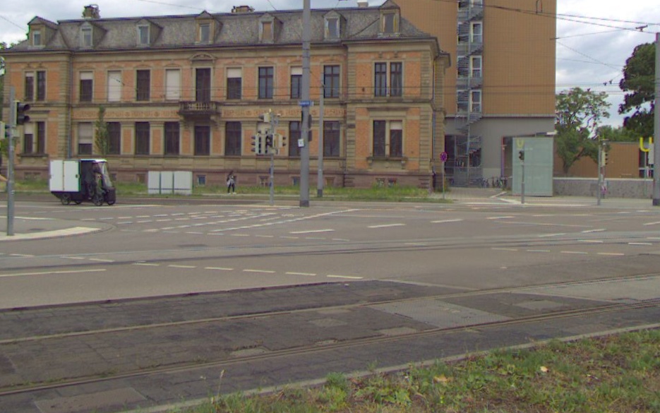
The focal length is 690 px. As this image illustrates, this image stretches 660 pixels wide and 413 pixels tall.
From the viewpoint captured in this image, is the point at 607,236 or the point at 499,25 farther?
the point at 499,25

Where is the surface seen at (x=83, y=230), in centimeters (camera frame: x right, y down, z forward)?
(-609, 57, 1682)

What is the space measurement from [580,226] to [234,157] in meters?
37.3

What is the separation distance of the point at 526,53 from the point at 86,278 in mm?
73037

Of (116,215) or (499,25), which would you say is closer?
(116,215)

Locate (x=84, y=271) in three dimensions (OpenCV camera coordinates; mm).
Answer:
(-3530, 896, 9817)

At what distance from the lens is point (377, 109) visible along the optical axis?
5116 centimetres

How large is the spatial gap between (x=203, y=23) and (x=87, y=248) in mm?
46377

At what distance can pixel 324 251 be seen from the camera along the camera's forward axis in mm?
12909

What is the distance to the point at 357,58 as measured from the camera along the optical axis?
51.3 m

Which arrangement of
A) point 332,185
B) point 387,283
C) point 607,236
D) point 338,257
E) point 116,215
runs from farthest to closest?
point 332,185
point 116,215
point 607,236
point 338,257
point 387,283

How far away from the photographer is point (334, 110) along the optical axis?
52.5 m

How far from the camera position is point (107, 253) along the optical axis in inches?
465

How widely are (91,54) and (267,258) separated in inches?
1958

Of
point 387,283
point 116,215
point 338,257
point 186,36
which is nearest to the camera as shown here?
point 387,283

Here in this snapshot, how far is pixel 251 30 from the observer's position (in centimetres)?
5437

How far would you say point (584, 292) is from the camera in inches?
358

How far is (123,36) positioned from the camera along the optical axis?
55.8 metres

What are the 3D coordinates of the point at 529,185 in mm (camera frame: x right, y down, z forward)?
(14584, -1572, 52258)

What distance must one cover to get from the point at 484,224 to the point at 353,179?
32.0 meters

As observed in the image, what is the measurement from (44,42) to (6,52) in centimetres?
387

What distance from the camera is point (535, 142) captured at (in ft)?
170

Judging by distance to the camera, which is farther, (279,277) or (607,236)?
(607,236)
